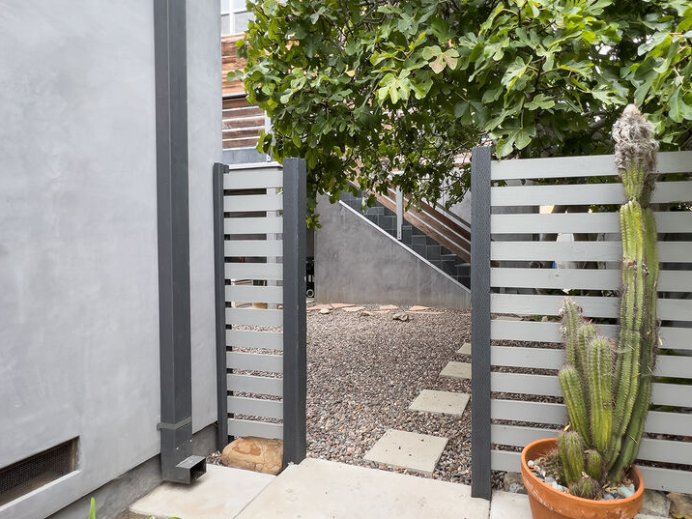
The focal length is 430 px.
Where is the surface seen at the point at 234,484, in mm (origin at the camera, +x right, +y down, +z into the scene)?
(-554, 1141, 2214)

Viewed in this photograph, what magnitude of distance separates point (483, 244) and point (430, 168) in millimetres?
2537

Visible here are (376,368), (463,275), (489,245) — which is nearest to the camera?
(489,245)

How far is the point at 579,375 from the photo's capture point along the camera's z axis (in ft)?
5.08

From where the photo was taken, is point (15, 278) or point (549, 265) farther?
point (549, 265)

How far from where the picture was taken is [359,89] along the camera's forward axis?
8.83 ft

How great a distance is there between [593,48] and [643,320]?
1490 millimetres

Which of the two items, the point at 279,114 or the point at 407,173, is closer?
the point at 279,114

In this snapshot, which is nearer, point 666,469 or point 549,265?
point 666,469

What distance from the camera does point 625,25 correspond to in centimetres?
197

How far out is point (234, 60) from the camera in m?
7.17

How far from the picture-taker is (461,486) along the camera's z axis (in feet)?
6.71

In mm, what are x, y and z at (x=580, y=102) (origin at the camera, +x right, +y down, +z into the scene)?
(1109, -738, 1961)

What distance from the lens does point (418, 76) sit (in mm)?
2184

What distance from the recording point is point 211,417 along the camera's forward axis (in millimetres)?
2560

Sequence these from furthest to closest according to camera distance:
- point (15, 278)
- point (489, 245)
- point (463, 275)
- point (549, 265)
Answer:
point (463, 275)
point (549, 265)
point (489, 245)
point (15, 278)

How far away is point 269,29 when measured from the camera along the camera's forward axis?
2820 millimetres

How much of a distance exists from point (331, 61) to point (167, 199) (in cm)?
128

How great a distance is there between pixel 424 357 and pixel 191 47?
3369mm

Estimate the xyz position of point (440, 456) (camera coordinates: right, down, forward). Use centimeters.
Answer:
(55, 113, 240)

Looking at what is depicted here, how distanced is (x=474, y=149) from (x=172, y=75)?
1507 mm

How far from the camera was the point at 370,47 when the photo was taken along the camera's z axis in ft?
7.88

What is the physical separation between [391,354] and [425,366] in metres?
0.54
